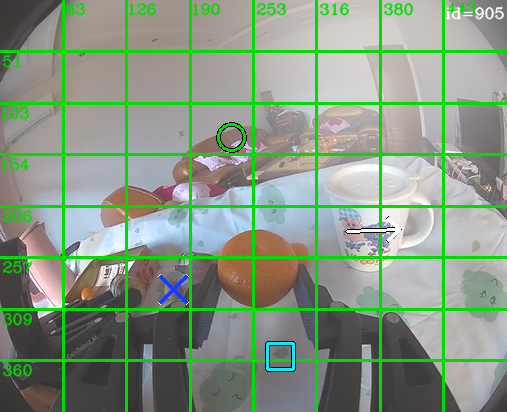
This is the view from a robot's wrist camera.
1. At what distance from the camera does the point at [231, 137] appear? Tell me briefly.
The distance from the camera to the point at [231, 137] is 309.2 cm.
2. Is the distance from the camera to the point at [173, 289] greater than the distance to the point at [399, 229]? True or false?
true
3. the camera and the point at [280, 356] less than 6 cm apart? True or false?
false
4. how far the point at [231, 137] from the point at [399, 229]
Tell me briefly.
The Euclidean distance from the point at [231, 137] to the point at [399, 229] measures 329.5 cm.
